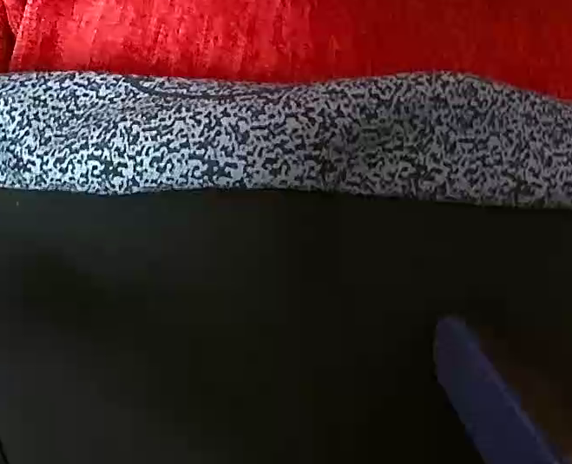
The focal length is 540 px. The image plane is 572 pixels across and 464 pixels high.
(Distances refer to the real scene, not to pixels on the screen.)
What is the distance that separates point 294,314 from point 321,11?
0.10 meters

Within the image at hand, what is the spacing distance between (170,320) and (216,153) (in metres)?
0.04

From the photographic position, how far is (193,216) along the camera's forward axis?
4.71 inches

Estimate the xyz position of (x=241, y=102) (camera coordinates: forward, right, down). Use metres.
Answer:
(0.117, -0.010, -0.029)

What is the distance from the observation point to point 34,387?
0.382ft

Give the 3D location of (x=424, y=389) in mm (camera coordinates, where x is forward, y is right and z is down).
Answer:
(115, 32, 36)

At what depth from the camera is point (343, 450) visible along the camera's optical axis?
0.372 feet

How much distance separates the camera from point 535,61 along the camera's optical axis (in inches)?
6.14

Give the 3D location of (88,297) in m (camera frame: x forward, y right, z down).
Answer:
(0.119, -0.046, 0.016)

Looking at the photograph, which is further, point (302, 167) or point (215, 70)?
point (215, 70)

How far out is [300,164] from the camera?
0.383ft

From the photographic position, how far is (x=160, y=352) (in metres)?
0.12

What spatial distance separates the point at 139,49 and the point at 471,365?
0.14 metres

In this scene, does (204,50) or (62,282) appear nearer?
(62,282)

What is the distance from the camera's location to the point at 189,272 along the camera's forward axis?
118 millimetres

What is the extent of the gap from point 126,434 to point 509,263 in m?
0.10

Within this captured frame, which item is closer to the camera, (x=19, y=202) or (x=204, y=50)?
(x=19, y=202)

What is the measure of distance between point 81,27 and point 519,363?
17.1 centimetres

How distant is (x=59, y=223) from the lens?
4.79 inches

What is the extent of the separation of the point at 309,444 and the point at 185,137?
74mm

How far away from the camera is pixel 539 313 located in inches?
4.63
